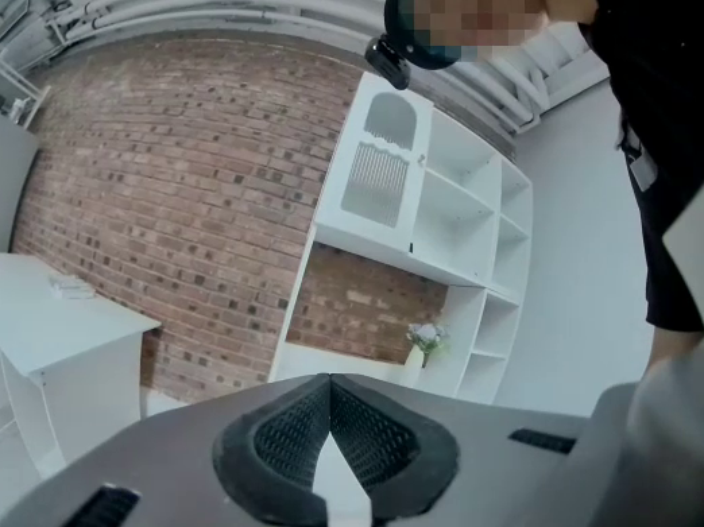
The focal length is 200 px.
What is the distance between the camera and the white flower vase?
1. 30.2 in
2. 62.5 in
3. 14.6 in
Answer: 1
